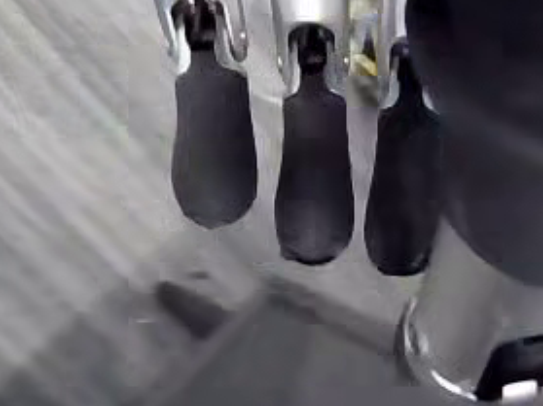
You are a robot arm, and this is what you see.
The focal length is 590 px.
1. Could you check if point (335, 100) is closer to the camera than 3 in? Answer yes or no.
No
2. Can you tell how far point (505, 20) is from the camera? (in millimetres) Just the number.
56
